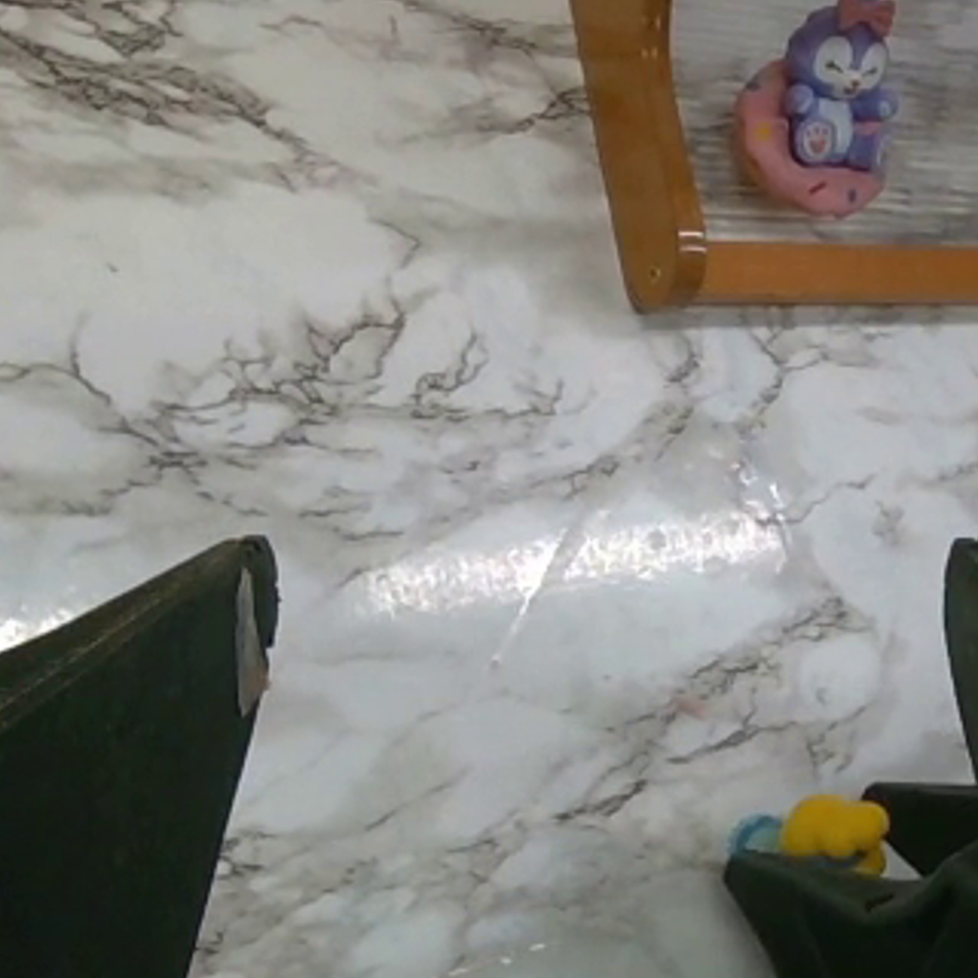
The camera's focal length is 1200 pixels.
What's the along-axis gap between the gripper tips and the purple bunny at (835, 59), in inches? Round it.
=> Approx. 11 inches.
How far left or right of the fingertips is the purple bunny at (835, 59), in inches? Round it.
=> Right: 3 inches.
